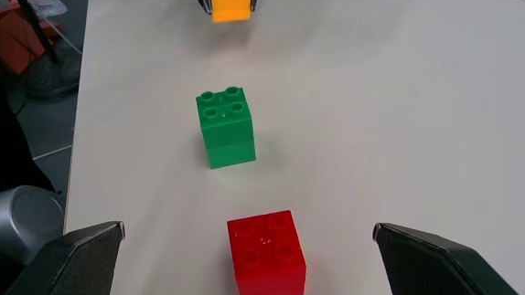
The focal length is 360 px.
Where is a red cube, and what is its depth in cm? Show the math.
Location: (267, 257)
Edge pixels: (234, 265), (301, 253)
Size in pixels = √((301 − 234)² + (265 − 253)²) = 68 px
True size ≈ 2.8 cm
Distance = focal length × true size ÷ size in pixels = 360 × 2.8 ÷ 68 = 14.8 cm
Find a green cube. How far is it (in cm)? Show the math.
Location: (223, 110)
Edge pixels: (220, 92), (234, 163)
Size in pixels = √((234 − 220)² + (163 − 92)²) = 72 px
True size ≈ 4.4 cm
Distance = focal length × true size ÷ size in pixels = 360 × 4.4 ÷ 72 = 22.0 cm
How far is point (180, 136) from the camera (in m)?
0.25
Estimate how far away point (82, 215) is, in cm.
21.8
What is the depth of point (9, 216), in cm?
35.9
